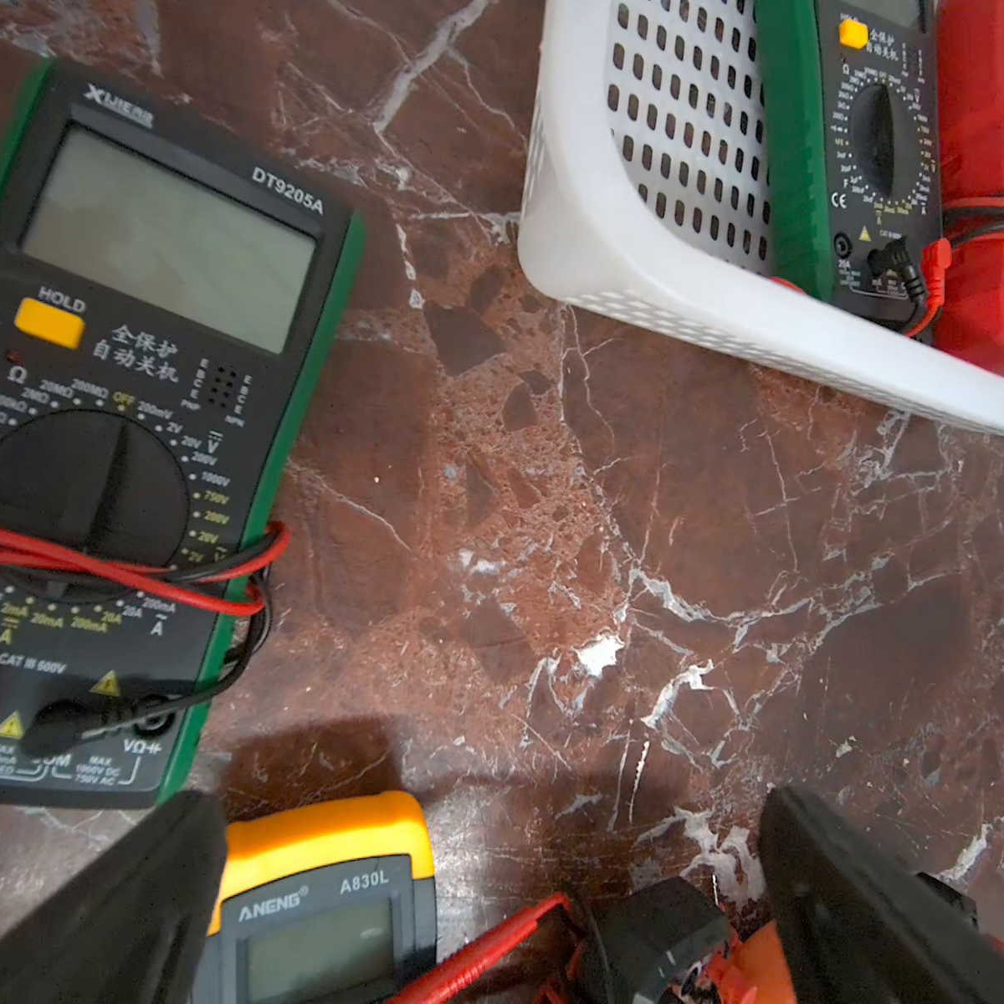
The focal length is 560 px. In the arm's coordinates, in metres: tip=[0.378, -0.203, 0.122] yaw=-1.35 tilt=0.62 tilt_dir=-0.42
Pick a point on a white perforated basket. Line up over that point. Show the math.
White perforated basket: pixel (647, 214)
Where the gripper would land: (365, 659)
Error right in the picture: about 0.035 m
Error up in the picture: about 0.104 m
Picture right, in the arm's axes = (cos(yaw), sin(yaw)) = (cos(-1.35), sin(-1.35)) = (0.219, -0.976)
Picture up, in the arm's axes = (-sin(yaw), cos(yaw)) = (0.976, 0.219)
Move = error right * picture right + error up * picture up = 0.035 * (0.219, -0.976) + 0.104 * (0.976, 0.219) = (0.109, -0.011) m
Goal = tip + move = (0.378, -0.203) + (0.109, -0.011) = (0.487, -0.214) m
Length of the move = sqrt(0.109^2 + (-0.011)^2) = 0.110 m
Already lined up (within 0.02 m)? 0.110 >= 0.02, so no
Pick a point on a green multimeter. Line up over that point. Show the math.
Green multimeter: pixel (847, 53)
Where the gripper would land: (365, 659)
Error right in the picture: about 0.185 m
Error up in the picture: about 0.222 m
Picture right, in the arm's axes = (cos(yaw), sin(yaw)) = (cos(-1.35), sin(-1.35)) = (0.219, -0.976)
Picture up, in the arm's axes = (-sin(yaw), cos(yaw)) = (0.976, 0.219)
Move = error right * picture right + error up * picture up = 0.185 * (0.219, -0.976) + 0.222 * (0.976, 0.219) = (0.257, -0.132) m
Goal = tip + move = (0.378, -0.203) + (0.257, -0.132) = (0.635, -0.335) m
Length of the move = sqrt(0.257^2 + (-0.132)^2) = 0.289 m
Already lined up (within 0.02 m)? 0.289 >= 0.02, so no
